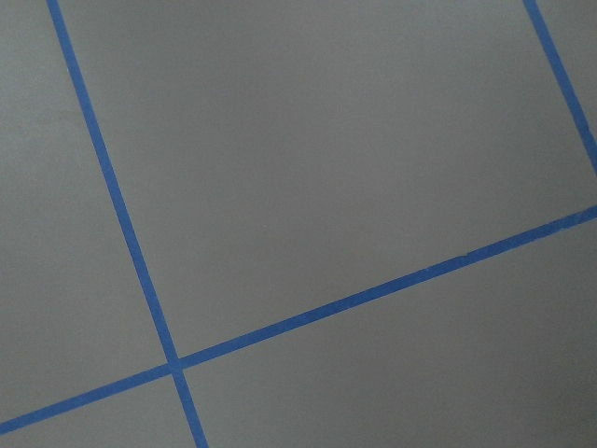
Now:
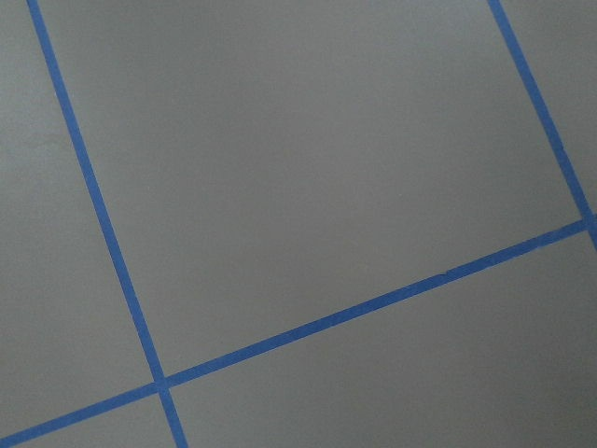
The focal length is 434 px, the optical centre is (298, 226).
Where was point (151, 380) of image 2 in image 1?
[165, 361]
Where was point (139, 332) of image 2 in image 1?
[152, 313]
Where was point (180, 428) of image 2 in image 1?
[194, 410]
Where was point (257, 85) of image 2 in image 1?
[275, 61]
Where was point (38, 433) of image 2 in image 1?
[50, 414]
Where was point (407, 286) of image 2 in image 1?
[426, 268]
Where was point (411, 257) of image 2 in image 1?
[431, 238]
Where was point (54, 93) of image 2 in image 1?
[66, 69]
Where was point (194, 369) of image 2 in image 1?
[208, 350]
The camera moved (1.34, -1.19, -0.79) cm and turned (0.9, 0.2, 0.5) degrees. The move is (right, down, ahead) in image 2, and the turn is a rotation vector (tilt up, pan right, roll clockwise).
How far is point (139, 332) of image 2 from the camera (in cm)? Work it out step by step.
Same point in image 1: (152, 313)
Lens distortion: small
Corrected for the turn = (152, 313) rotated by (-0.9, -0.2, -0.5) degrees = (151, 322)
Parallax in x = 151 - 139 = 12 px
Pixels from centre = 151 - 298 = -147 px
Depth = (focal length × move right - pixels from centre × move ahead) / parallax = (434 × 1.34 - (-147) × (-0.79)) / 12 = (581.56 - 116.13) / 12 = 465.43 / 12 = 38.8 cm
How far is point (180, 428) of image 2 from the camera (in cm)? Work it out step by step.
Same point in image 1: (194, 410)
Lens distortion: small
Corrected for the turn = (194, 410) rotated by (-0.9, -0.2, -0.5) degrees = (193, 419)
Parallax in x = 193 - 180 = 13 px
Pixels from centre = 193 - 298 = -105 px
Depth = (focal length × move right - pixels from centre × move ahead) / parallax = (434 × 1.34 - (-105) × (-0.79)) / 13 = (581.56 - 82.95) / 13 = 498.61 / 13 = 38.4 cm
